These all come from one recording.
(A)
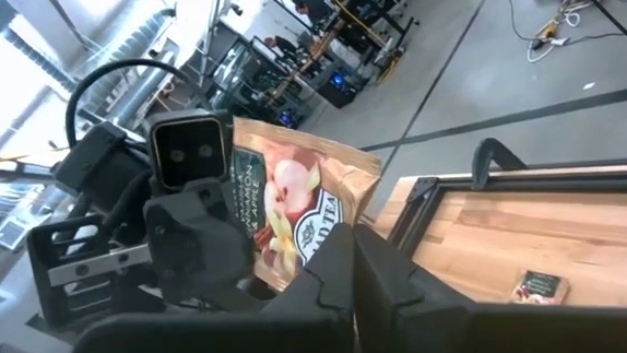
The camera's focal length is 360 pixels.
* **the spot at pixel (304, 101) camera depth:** 5.82m
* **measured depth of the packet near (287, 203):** 0.13m
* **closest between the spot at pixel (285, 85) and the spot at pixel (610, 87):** the spot at pixel (610, 87)
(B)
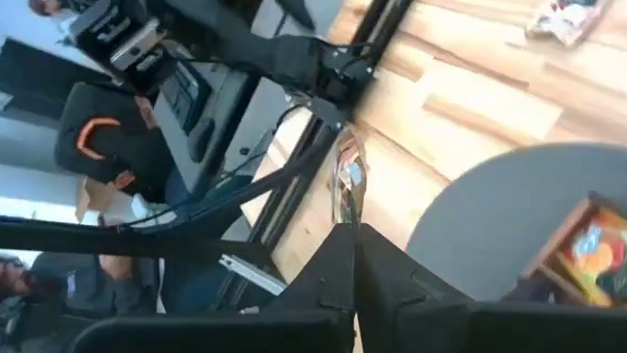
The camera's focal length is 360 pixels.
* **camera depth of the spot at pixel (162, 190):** 2.08m
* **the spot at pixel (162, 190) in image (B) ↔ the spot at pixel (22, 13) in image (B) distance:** 3.50m
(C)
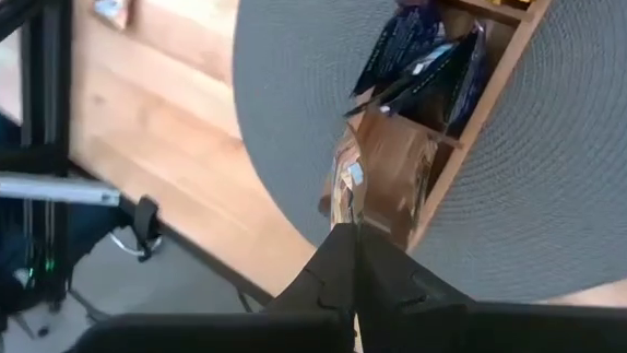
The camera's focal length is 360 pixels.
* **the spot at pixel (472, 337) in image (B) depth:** 0.04m
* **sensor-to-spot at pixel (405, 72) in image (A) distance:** 4.13m
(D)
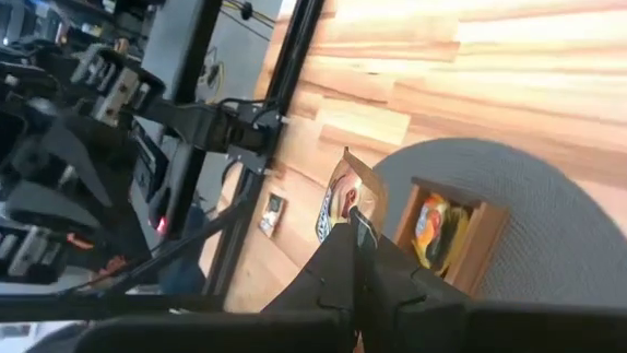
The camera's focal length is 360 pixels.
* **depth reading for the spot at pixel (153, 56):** 1.13m
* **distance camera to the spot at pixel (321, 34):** 0.66m
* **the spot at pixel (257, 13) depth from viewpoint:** 1.32m
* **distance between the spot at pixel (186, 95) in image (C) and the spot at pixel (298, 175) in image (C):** 0.15m
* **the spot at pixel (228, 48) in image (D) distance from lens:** 3.37m
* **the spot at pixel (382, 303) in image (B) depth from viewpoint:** 0.07m
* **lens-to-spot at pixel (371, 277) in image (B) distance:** 0.08m
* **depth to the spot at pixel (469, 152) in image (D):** 0.37m
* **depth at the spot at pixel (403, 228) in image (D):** 0.36m
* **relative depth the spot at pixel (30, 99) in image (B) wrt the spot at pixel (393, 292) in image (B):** 4.06m
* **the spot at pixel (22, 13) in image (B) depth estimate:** 3.92m
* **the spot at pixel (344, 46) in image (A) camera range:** 5.20m
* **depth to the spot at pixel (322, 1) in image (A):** 4.92m
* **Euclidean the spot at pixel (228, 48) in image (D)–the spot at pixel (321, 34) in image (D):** 2.98m
